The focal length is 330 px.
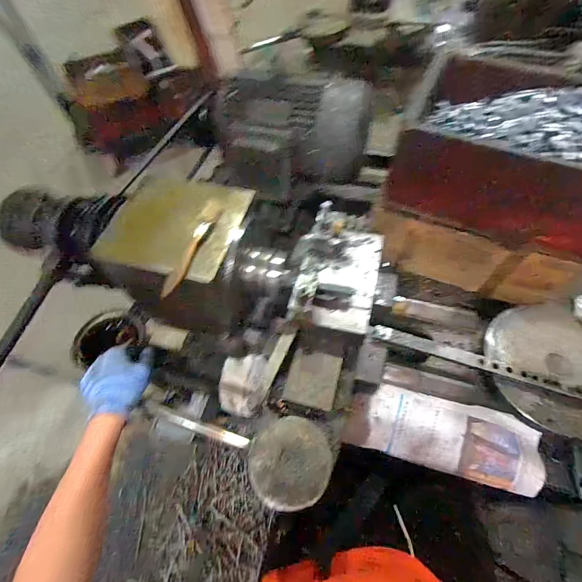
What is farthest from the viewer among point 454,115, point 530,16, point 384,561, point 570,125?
point 530,16

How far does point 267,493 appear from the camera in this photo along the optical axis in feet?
1.278

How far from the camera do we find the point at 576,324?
0.504 metres

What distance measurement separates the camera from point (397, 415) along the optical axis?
560 millimetres

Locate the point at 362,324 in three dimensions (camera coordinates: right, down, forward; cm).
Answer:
(10.2, 4.7, 46.9)

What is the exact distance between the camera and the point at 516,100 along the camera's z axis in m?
0.556

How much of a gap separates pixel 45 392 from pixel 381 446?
1.898 feet

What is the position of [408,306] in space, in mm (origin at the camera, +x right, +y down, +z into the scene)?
(197, 25, 558)

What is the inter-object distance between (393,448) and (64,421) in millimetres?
600

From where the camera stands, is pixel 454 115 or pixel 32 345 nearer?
pixel 32 345

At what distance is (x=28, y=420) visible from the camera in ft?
1.790

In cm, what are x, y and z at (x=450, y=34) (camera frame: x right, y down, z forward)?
(47.6, -76.5, 98.9)

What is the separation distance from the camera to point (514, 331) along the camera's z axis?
504 mm

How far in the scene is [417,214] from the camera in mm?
620

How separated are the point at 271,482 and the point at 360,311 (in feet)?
0.803

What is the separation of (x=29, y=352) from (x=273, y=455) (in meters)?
0.414

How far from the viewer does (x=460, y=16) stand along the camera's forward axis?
3.181ft

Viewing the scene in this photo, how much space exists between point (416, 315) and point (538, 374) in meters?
0.179

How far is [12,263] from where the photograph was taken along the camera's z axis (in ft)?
1.878

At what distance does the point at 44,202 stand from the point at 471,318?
26.58 inches

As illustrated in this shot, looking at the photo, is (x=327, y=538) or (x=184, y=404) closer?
(x=327, y=538)

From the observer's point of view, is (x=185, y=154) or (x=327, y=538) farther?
(x=185, y=154)

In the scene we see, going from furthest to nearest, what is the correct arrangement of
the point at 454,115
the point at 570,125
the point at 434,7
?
1. the point at 434,7
2. the point at 454,115
3. the point at 570,125
